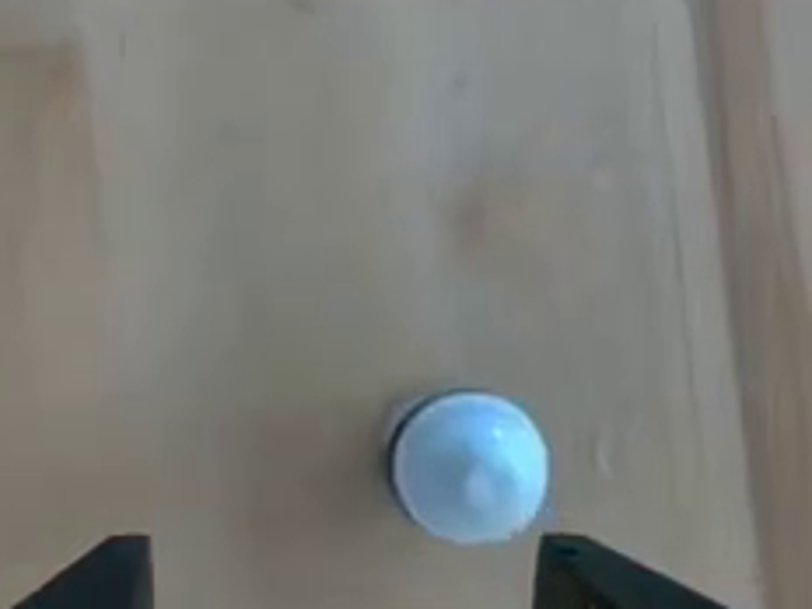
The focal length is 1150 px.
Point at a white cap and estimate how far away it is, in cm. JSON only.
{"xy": [470, 467], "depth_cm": 13.2}
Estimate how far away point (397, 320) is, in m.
0.166
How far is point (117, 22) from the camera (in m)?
0.166
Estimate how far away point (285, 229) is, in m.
0.166
